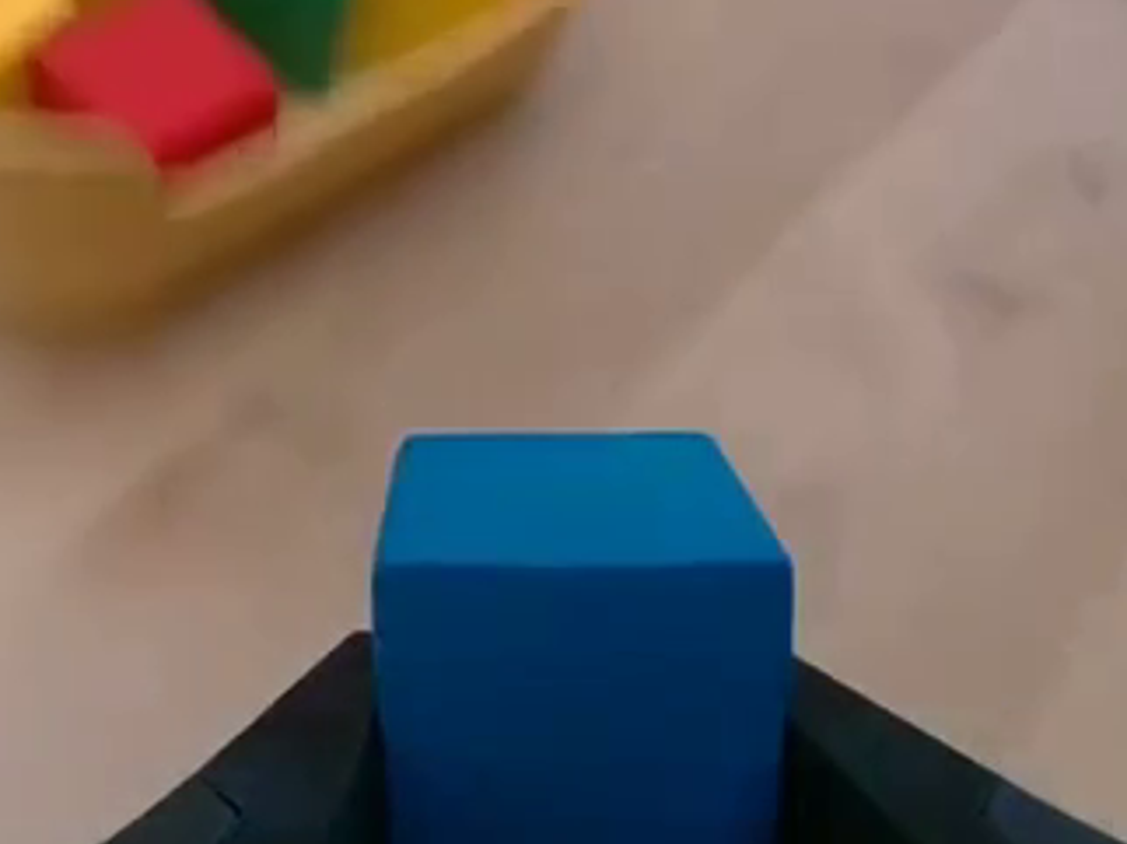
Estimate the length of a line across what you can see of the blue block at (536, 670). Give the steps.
Real size ≈ 3.0 cm
Endpoints: (379, 670), (792, 670)
Size in the image = 792 − 379 = 413 px
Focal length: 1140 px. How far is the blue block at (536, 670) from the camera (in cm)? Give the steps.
Depth = focal length × real size ÷ size in the image = 1140 × 3.0 ÷ 413 = 8.3 cm
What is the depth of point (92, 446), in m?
0.186
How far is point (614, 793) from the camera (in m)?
0.084
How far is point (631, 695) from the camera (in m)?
0.082
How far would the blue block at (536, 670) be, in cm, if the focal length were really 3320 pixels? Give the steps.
Depth = focal length × real size ÷ size in the image = 3320 × 3.0 ÷ 413 = 24.1 cm
